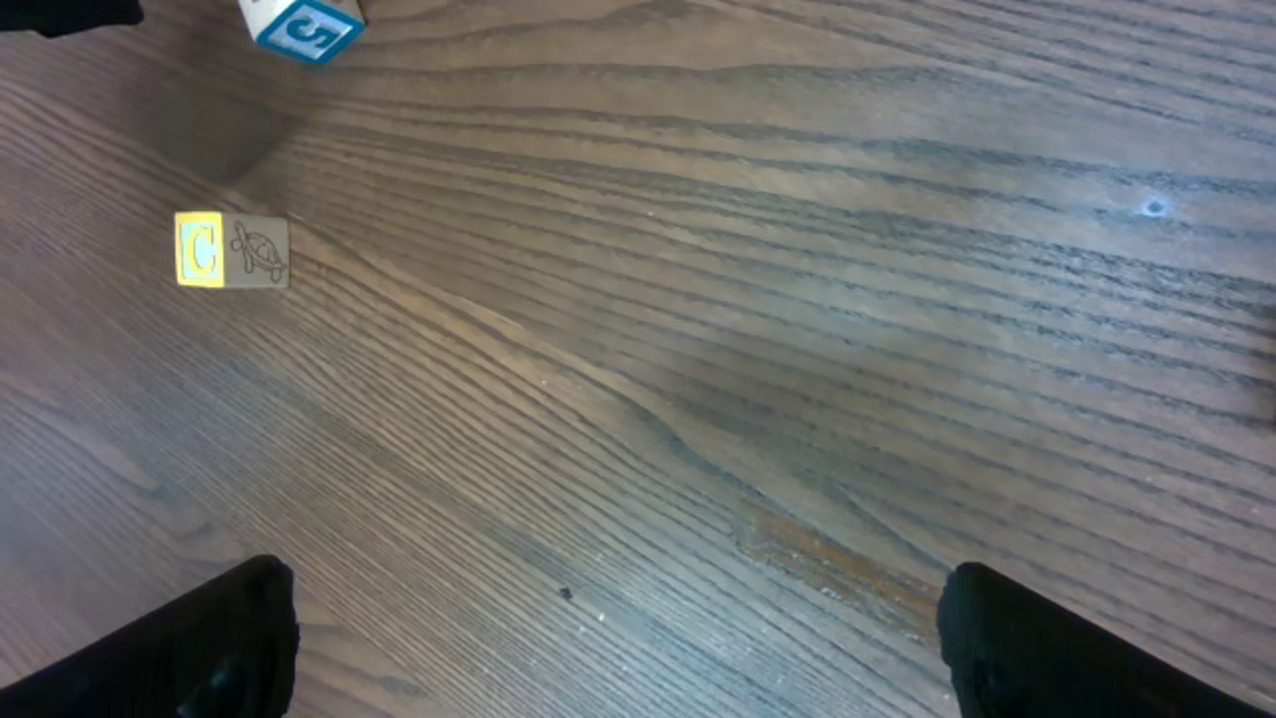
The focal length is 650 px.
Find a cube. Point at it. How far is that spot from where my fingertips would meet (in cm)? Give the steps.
Where the fingertips would meet: at (630, 594), depth: about 9.5 cm
Cube: at (232, 246), depth: about 25.6 cm
Forward = object depth - fingertip depth = 25.6 - 9.5 = 16.1 cm
Right of the fingertips: about -15.9 cm
Down from the fingertips: about -7.9 cm
Distance = sqrt(forward^2 + right^2 + down^2) = sqrt(16.1^2 + (-15.9)^2 + (-7.9)^2) = 24.0 cm
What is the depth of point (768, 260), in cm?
19.7
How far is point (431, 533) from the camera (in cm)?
26.2
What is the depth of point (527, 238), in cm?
23.1
